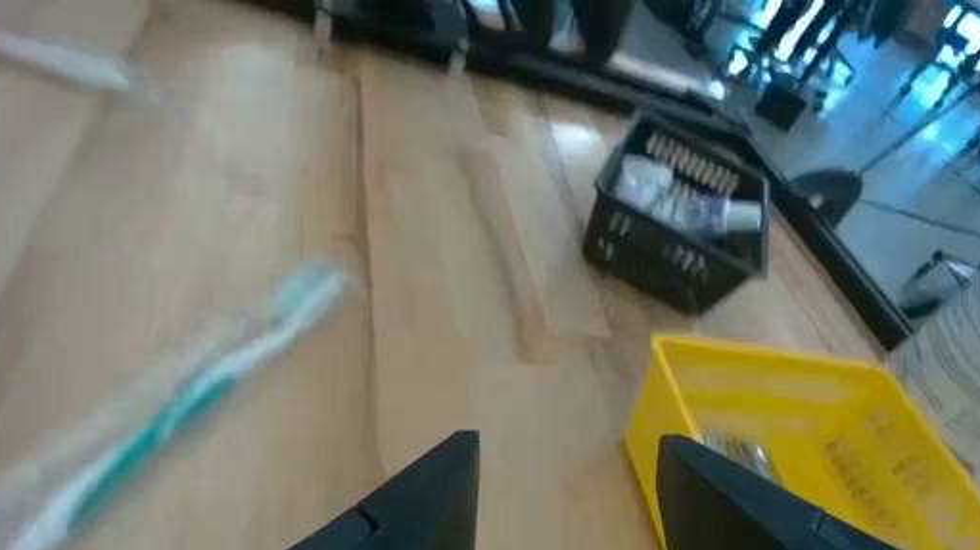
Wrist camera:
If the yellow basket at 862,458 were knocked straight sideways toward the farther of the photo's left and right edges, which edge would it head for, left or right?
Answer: left
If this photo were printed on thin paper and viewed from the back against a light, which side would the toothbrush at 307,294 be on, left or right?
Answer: right
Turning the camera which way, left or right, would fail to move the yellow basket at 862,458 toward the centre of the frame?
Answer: left
